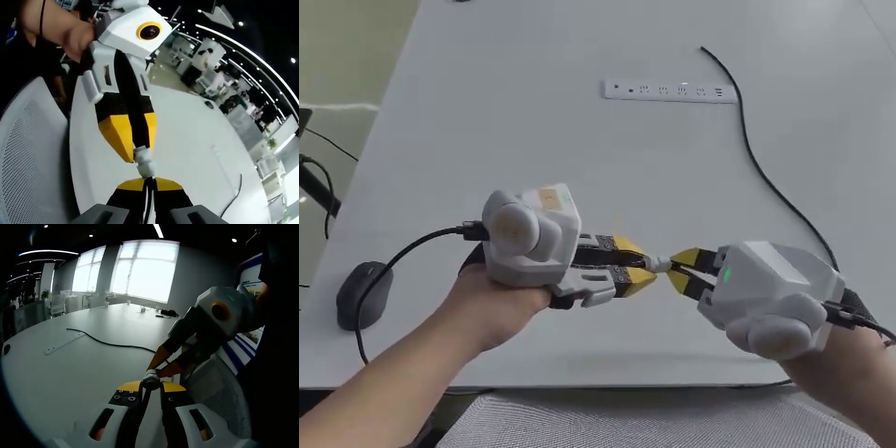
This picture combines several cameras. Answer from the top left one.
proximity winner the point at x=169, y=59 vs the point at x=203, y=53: the point at x=203, y=53
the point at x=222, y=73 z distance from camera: 247 centimeters
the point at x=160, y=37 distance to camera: 11 centimeters
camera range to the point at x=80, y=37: 9 centimeters
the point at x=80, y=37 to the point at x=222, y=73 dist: 322 centimeters
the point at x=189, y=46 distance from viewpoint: 458 centimeters
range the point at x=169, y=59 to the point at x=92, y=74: 515 centimeters
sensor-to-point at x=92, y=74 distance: 9 centimeters
